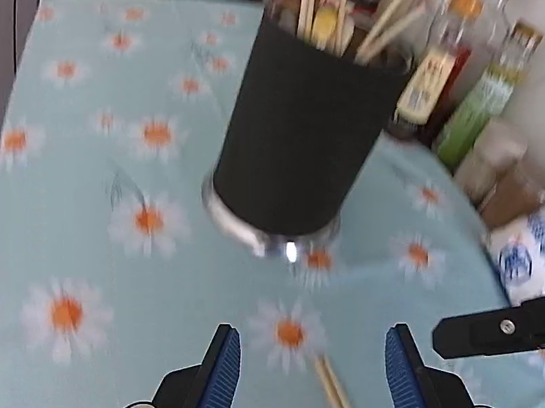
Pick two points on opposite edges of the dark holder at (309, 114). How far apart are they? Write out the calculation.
Real size ~ 9.7 cm
Edges: (231, 116), (364, 161)
Apparent size = sqrt((364 - 231)**2 + (161 - 116)**2) = 140 px
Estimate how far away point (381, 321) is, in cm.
31.9
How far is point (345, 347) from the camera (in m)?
0.292
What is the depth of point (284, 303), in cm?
29.9
